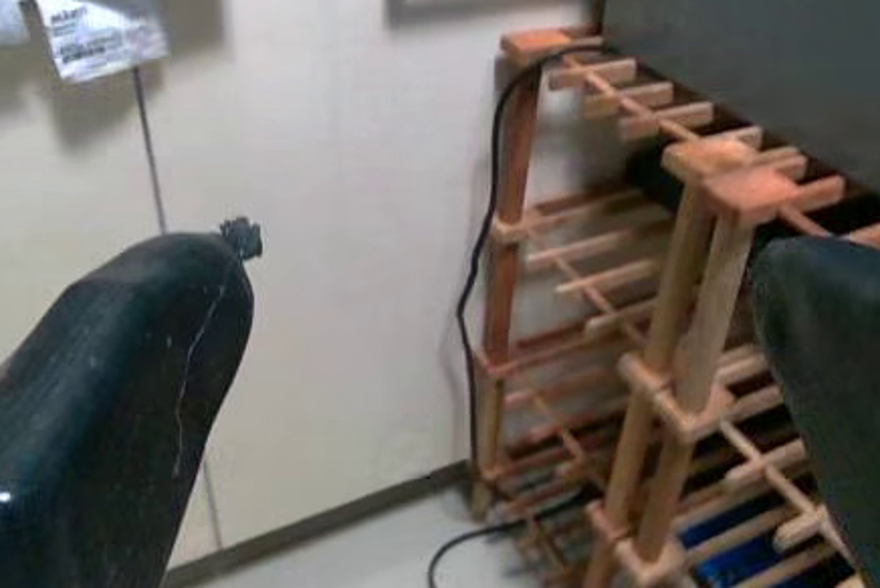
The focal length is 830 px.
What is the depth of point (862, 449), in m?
0.081
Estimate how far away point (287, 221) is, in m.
0.643
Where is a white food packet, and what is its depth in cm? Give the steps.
Location: (103, 27)
Opposite edges: (49, 34), (159, 6)
Span in pixels = sqrt((159 - 49)^2 + (34 - 6)^2) = 114 px
Actual span ≈ 6.3 cm
Distance from the camera = focal length * actual span / span in pixels = 830 * 6.3 / 114 = 45.9 cm
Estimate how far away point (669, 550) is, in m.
0.669
